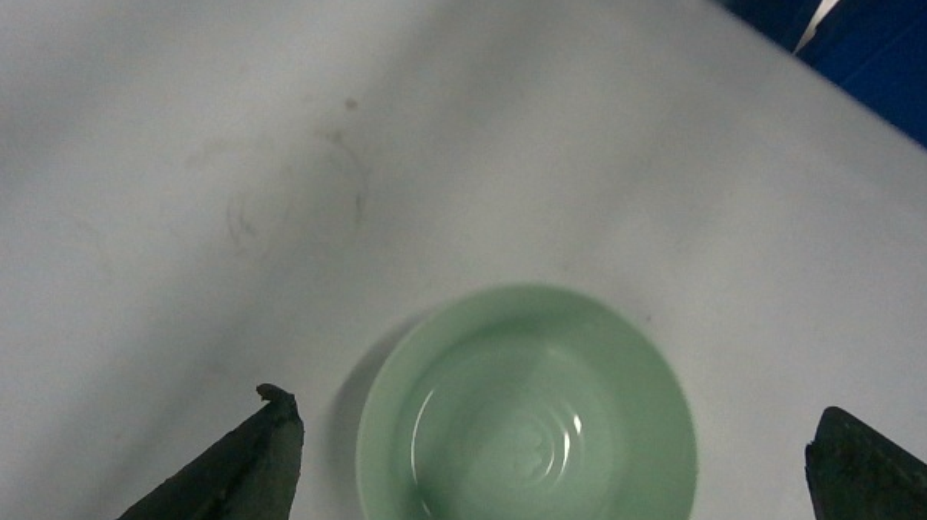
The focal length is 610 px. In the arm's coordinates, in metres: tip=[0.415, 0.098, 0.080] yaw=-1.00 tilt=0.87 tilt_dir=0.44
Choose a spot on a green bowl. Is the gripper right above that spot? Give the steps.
Green bowl: pixel (525, 456)
Going straight down, the gripper lands at: (472, 461)
Offset right in the picture ~ 0.022 m
Offset up in the picture ~ 0.003 m
Picture right, in the arm's axes = (cos(yaw), sin(yaw)) = (cos(-1.00), sin(-1.00)) = (0.540, -0.841)
Picture up, in the arm's axes = (-sin(yaw), cos(yaw)) = (0.841, 0.540)
Move = offset right * picture right + offset up * picture up = 0.022 * (0.540, -0.841) + 0.003 * (0.841, 0.540) = (0.014, -0.017) m
Target = tip + move = (0.415, 0.098) + (0.014, -0.017) = (0.429, 0.081) m
Length of the move = sqrt(0.014**2 + (-0.017)**2) = 0.022 m
Lined up (within 0.02 m)? 0.022 >= 0.02, so no
